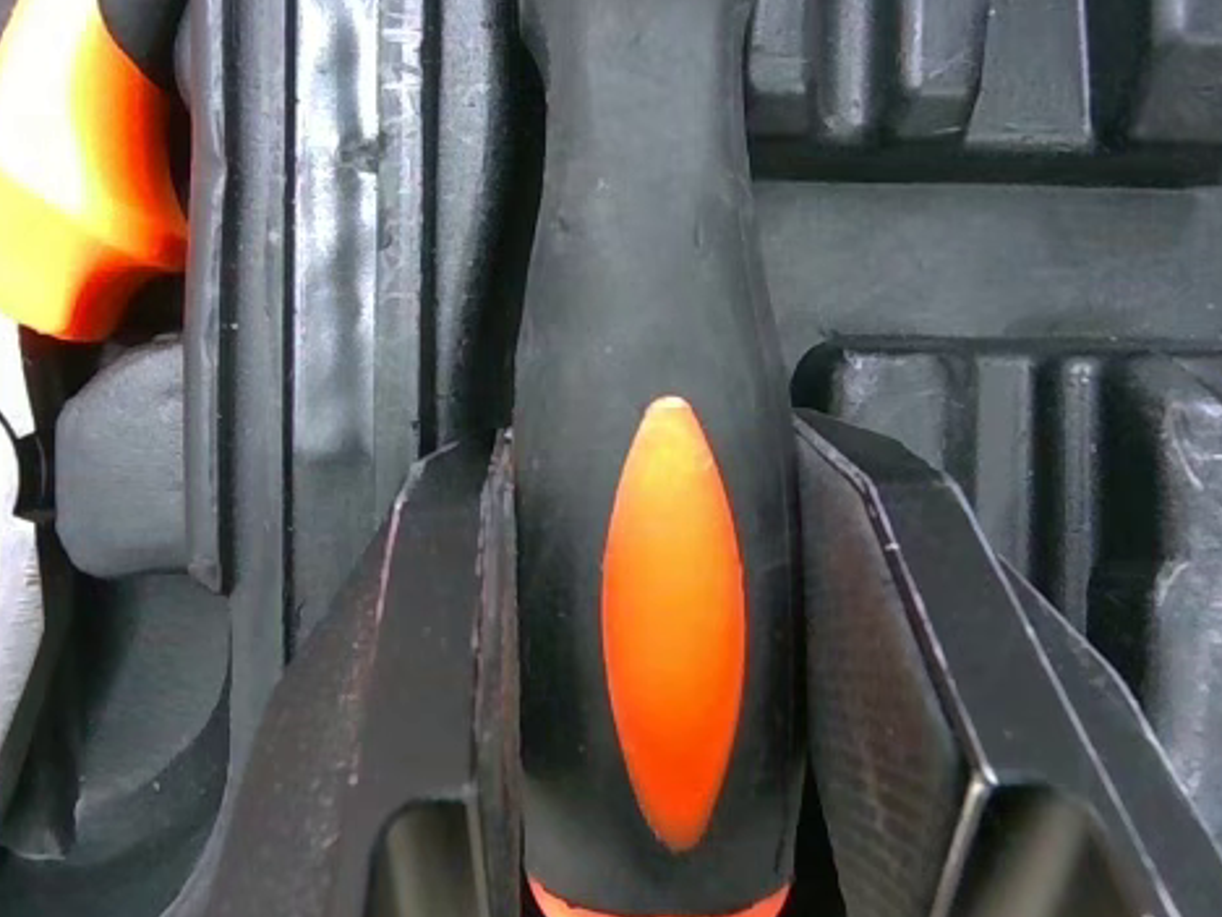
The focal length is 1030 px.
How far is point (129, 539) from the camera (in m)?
0.103
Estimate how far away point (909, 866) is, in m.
0.063
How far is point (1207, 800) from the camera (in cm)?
9.8
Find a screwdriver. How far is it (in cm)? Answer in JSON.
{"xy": [641, 278], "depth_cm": 8.0}
